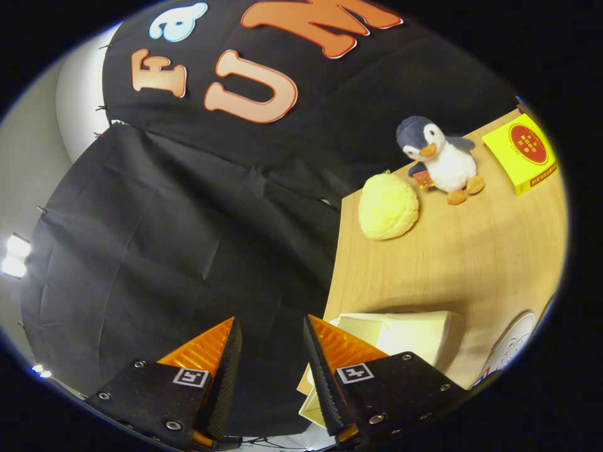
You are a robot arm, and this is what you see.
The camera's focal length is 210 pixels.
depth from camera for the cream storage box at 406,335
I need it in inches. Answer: 12.3 in, roughly.
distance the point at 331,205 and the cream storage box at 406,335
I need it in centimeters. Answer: About 77.2 cm.
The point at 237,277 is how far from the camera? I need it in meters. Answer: I'd estimate 0.780 m.
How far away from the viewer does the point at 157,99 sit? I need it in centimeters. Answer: Looks like 53.6 cm.
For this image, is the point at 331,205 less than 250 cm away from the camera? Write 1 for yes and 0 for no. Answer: 1
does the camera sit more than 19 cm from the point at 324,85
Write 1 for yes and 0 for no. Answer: 1
